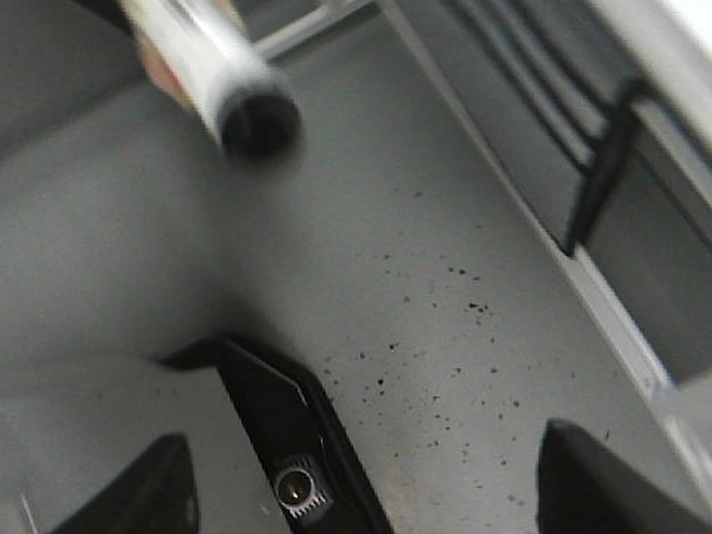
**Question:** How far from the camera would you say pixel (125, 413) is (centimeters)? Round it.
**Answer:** 70 cm.

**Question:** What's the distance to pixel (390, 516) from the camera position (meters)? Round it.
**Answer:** 1.00 m.

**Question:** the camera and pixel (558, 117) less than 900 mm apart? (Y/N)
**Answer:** Y.

